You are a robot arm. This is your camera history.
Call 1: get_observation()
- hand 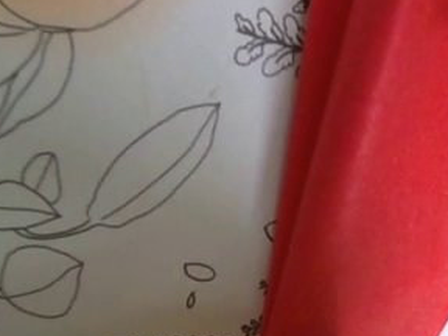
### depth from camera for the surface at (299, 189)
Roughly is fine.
Approximately 0.08 m.

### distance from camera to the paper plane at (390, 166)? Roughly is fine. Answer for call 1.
Approximately 0.09 m.

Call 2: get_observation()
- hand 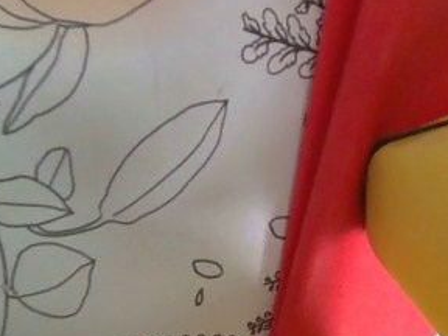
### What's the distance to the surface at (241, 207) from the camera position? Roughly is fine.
Approximately 0.08 m.

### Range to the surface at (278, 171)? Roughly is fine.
Approximately 0.08 m.

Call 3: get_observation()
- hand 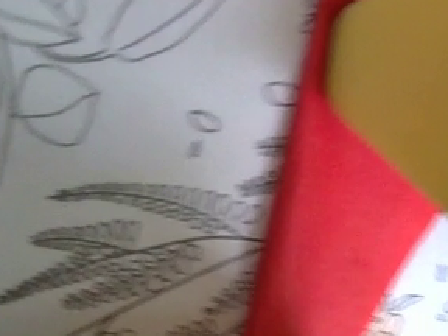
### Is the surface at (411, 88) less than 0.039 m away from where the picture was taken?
No.

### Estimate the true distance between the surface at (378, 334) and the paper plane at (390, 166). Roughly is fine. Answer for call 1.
Approximately 0.03 m.

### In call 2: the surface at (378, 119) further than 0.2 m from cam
No.

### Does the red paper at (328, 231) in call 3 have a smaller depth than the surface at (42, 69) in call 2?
No.

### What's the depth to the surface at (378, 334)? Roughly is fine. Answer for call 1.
Approximately 0.09 m.

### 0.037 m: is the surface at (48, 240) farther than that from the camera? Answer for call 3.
Yes.

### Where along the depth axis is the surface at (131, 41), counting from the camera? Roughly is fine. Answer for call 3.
Approximately 0.08 m.

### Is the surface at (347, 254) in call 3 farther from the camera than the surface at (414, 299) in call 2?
Yes.

